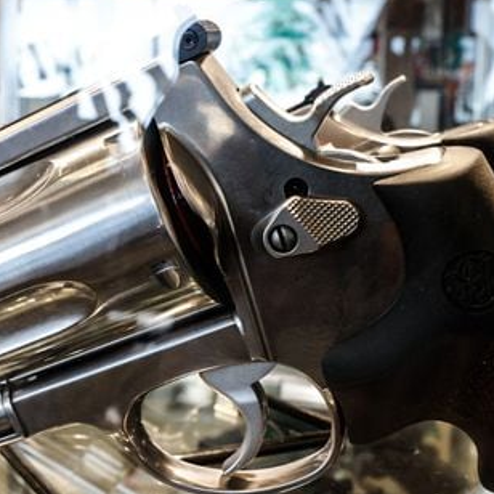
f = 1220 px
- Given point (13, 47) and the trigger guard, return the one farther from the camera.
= point (13, 47)
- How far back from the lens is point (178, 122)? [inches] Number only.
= 9.9
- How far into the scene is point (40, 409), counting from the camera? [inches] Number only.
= 11.2
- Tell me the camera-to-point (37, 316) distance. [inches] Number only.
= 10.7
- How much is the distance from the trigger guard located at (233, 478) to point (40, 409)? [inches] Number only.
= 1.9
